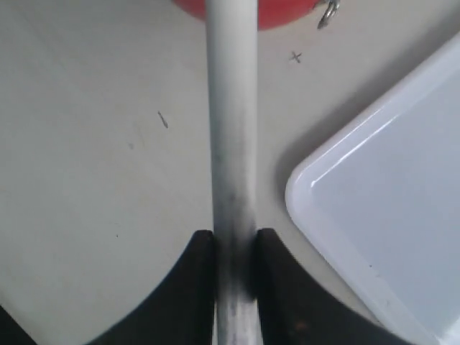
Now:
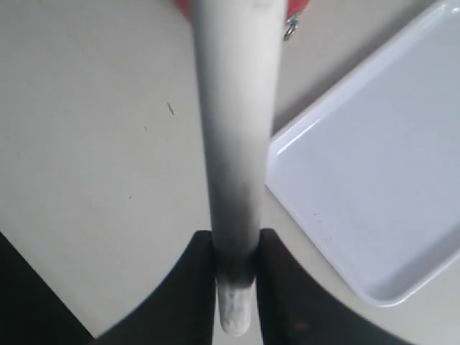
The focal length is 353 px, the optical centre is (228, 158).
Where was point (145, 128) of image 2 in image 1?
[131, 147]
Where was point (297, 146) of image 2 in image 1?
[341, 172]
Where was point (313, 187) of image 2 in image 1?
[364, 229]
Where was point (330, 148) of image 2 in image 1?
[390, 174]
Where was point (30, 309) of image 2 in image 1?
out of view
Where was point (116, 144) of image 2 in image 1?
[96, 170]
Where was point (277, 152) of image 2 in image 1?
[310, 184]
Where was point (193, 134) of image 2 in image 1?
[195, 154]
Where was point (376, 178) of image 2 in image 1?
[458, 217]
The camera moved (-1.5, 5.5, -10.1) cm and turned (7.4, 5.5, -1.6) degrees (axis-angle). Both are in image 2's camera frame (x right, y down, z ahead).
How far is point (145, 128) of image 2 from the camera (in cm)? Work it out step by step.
Same point in image 1: (131, 147)
Lens distortion: small
With the camera's turn undone = (131, 147) rotated by (-7.4, -5.5, 1.6) degrees = (93, 190)
Shift in y = 190 - 128 = 62 px
Pixels from centre = 190 - 158 = 32 px
Depth = (focal length * move down - pixels from centre * move ahead) / shift = (353 * 5.5 - 32 * (-10.1)) / 62 = (1941.5 - (-323.2)) / 62 = 2264.7 / 62 = 36.5 cm
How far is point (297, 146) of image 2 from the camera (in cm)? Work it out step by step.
Same point in image 1: (341, 172)
Lens distortion: small
With the camera's turn undone = (341, 172) rotated by (-7.4, -5.5, 1.6) degrees = (305, 220)
Shift in y = 220 - 146 = 74 px
Pixels from centre = 220 - 158 = 62 px
Depth = (focal length * move down - pixels from centre * move ahead) / shift = (353 * 5.5 - 62 * (-10.1)) / 74 = (1941.5 - (-626.2)) / 74 = 2567.7 / 74 = 34.7 cm
